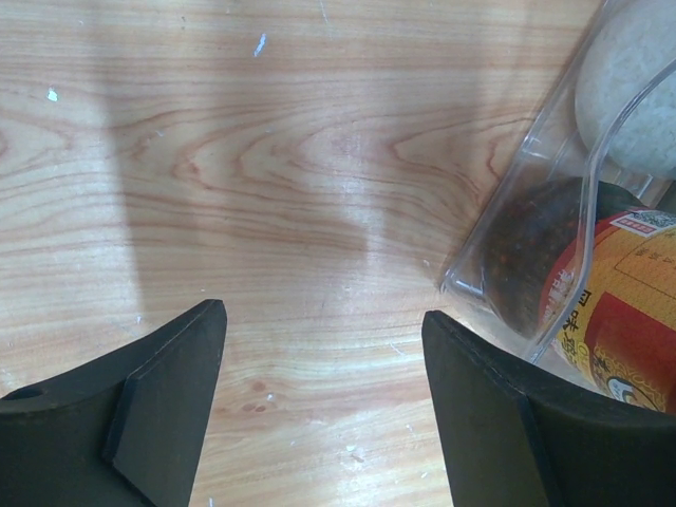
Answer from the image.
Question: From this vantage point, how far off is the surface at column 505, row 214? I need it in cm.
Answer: 18.3 cm

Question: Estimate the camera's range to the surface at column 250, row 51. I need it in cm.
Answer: 14.3 cm

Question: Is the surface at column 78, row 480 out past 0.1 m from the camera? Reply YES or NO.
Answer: NO

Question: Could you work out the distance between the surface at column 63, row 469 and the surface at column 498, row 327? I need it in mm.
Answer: 185 mm

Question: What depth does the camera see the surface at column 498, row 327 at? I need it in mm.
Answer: 209 mm

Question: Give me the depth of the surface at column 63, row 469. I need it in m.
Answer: 0.060 m

